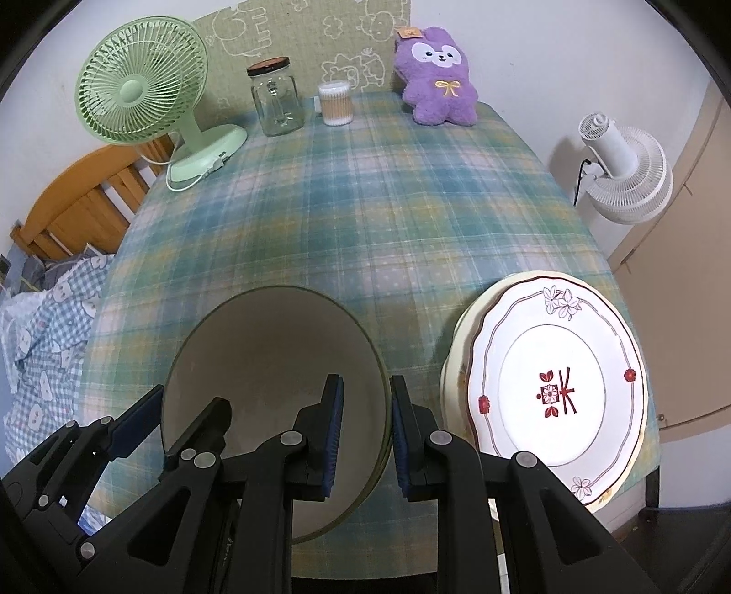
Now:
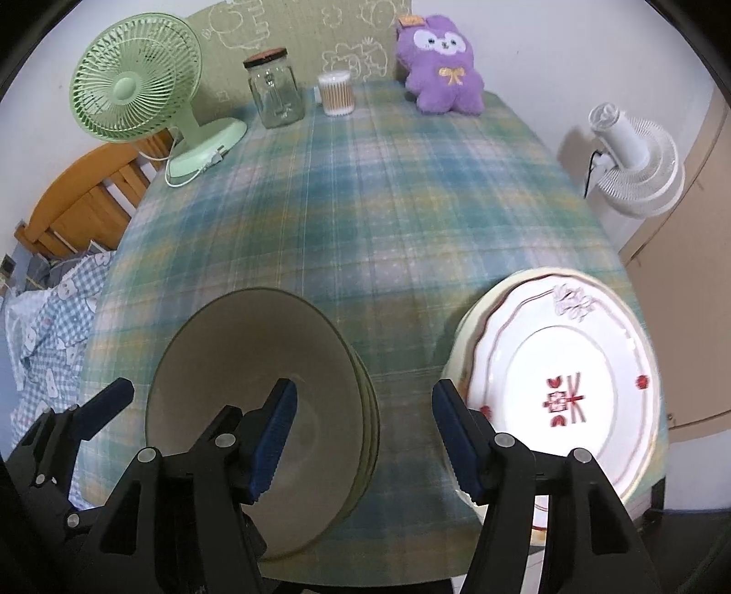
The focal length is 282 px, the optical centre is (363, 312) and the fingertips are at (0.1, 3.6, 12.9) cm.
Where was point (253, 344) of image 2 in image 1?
[269, 341]
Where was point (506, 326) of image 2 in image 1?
[500, 325]
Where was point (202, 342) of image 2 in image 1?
[218, 340]
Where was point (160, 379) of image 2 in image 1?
[174, 380]
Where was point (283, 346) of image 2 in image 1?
[298, 342]
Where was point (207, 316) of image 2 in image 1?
[224, 315]
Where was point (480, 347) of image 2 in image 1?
[477, 343]
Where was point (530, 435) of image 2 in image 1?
[525, 424]
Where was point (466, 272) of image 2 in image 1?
[461, 276]
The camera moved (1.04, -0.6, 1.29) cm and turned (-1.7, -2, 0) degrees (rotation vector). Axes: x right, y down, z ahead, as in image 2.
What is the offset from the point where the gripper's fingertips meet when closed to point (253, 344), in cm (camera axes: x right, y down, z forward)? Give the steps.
In image 1: (269, 341)
Lens distortion: too large to triangulate
Estimated depth ≈ 14.2 cm
Right of the camera ≈ -5.8 cm
Down from the camera ≈ 1.7 cm
Offset = (right, down, depth) - fingertips = (-5.8, 1.7, 14.2) - (0.1, 3.6, 12.9) = (-5.9, -1.9, 1.3) cm
Is that point where the fingertips would close? no
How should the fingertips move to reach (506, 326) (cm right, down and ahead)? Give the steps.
In image 1: (500, 325)
Lens distortion: too large to triangulate
Estimated depth ≈ 16.1 cm
Right of the camera ≈ 9.0 cm
Down from the camera ≈ 0.9 cm
Offset = (right, down, depth) - fingertips = (9.0, 0.9, 16.1) - (0.1, 3.6, 12.9) = (8.9, -2.7, 3.2) cm
Is that point where the fingertips would close? no
